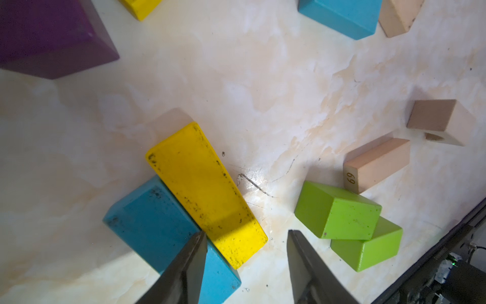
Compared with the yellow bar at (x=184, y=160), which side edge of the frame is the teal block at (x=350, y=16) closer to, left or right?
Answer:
Right.
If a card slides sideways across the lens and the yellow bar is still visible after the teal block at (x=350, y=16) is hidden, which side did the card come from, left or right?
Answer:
Right.
